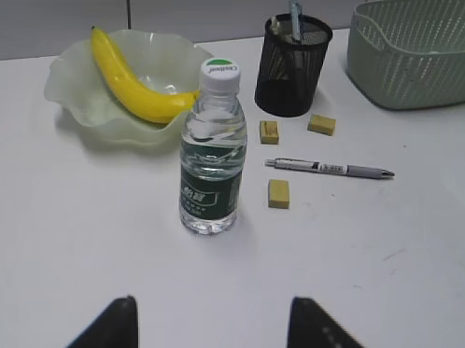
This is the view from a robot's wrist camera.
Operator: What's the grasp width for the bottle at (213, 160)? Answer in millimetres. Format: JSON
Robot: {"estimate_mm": 56}
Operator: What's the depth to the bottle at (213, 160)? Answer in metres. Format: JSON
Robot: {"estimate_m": 0.385}
